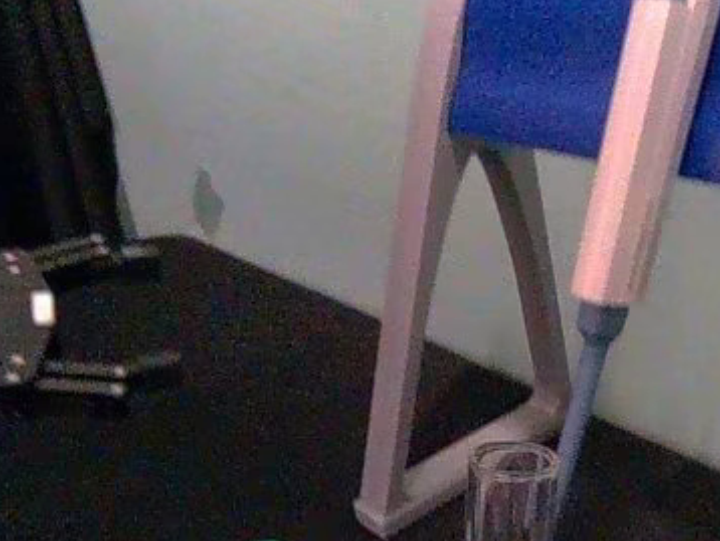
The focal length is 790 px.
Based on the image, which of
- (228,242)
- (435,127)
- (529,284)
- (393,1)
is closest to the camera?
(435,127)

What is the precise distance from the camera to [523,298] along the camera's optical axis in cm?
45.9

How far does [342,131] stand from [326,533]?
0.335 meters

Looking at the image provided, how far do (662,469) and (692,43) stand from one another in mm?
273

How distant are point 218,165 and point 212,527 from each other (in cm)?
46.4

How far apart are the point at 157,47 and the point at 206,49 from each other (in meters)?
0.097

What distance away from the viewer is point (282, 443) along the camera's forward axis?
1.653 feet

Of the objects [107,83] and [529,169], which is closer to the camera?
[529,169]

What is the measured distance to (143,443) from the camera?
0.516 metres

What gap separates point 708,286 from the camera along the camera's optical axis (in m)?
0.413

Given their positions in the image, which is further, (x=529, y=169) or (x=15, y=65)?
(x=15, y=65)

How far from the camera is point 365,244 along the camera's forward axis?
0.664 meters

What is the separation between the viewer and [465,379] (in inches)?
21.92

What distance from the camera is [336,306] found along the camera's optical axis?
697 millimetres

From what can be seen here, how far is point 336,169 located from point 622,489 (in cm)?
35.6

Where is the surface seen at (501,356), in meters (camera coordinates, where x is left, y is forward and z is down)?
(-0.103, 0.565, 0.063)

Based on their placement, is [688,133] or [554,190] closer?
[688,133]

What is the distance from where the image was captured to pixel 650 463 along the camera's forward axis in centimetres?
44.3

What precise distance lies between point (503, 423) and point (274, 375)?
189 millimetres

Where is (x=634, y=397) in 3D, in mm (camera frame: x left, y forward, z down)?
(-171, 473, 79)

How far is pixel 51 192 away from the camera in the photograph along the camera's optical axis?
99.3cm

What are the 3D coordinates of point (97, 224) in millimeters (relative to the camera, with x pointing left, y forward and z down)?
(317, 1026, -54)

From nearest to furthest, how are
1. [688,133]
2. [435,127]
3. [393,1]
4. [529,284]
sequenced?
[688,133] < [435,127] < [529,284] < [393,1]
